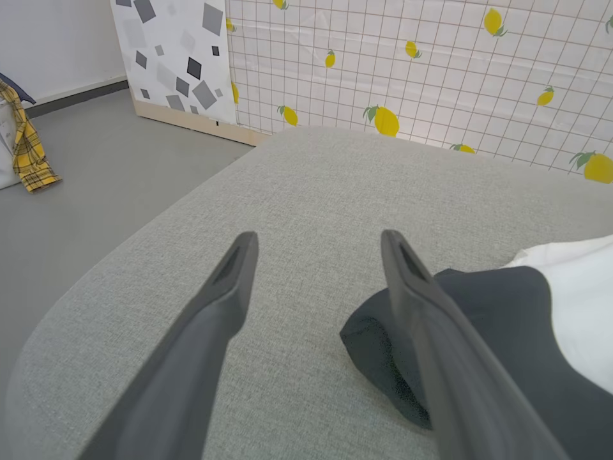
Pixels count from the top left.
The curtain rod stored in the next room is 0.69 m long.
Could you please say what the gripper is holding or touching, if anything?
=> The gripper doesn't appear to be holding anything, though one finger overlaps the dark cloth in view and may be touching it.
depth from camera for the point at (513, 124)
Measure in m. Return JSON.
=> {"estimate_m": 0.809}
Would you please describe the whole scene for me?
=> Two grey gripper fingers extend over a speckled grey surface with a curved edge, where dark grey and white fabric lies on the right. Behind it stand a white panel with a grid and yellow lemons and another with scattered grey squares. On the left are a grey floor, a pale wall and some hanging fabric, including a yellow and black plaid piece.
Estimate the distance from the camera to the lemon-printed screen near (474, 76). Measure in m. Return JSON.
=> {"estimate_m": 0.781}
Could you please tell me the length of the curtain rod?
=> 0.69 m
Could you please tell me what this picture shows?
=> A robot gripper's two grey fingers reach over a grey, rounded surface with dark and white fabric on it, in front of panels patterned with lemons and grey squares.
